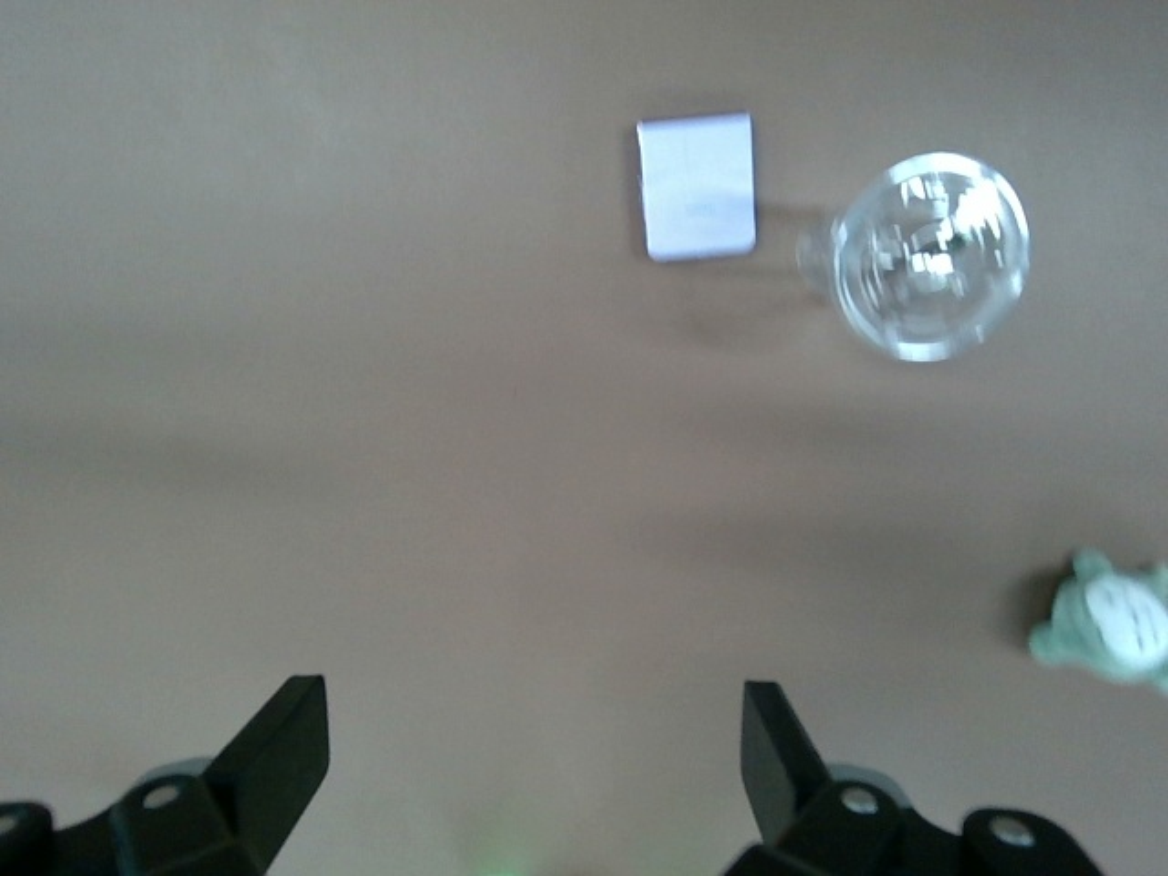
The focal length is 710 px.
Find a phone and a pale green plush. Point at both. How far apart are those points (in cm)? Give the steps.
Phone: at (696, 187), depth: about 47.0 cm
Pale green plush: at (1108, 625), depth: about 50.6 cm
Offset across the image: about 42.9 cm
Depth offset = 50.6 - 47.0 = 3.6 cm
Straight-line distance = sqrt(offset across the image^2 + depth offset^2) = sqrt(42.9^2 + 3.6^2) = 43.1 cm
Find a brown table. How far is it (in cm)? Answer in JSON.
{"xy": [365, 458], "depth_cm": 53.6}
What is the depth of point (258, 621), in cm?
57.6
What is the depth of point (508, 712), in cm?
59.9
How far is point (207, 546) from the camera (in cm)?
55.7
